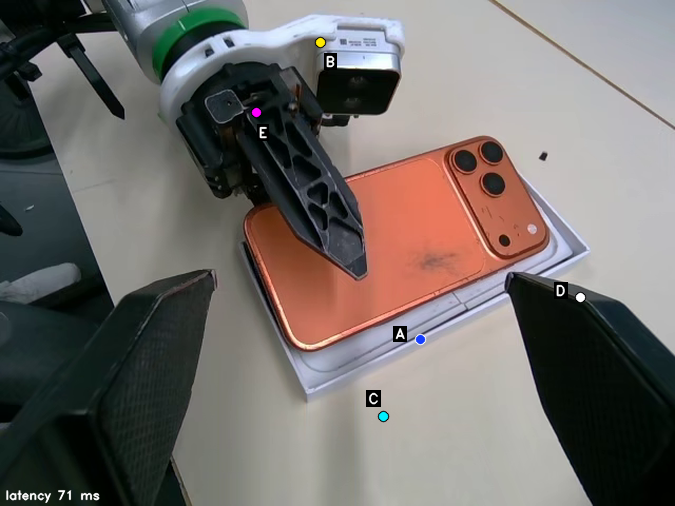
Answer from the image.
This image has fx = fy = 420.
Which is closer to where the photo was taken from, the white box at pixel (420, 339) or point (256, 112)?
point (256, 112)

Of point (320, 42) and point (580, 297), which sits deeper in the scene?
point (320, 42)

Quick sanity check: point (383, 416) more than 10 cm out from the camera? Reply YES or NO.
YES

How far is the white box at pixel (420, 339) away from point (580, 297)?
13.2 cm

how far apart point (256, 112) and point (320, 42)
4.9 cm

